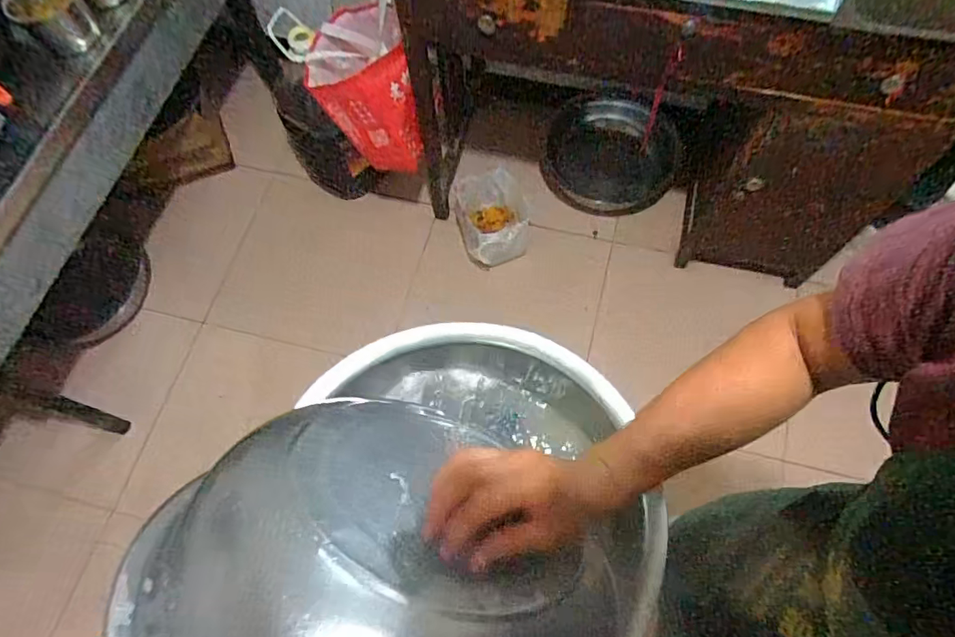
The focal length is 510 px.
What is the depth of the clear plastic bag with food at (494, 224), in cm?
153.5
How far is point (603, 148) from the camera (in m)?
1.43
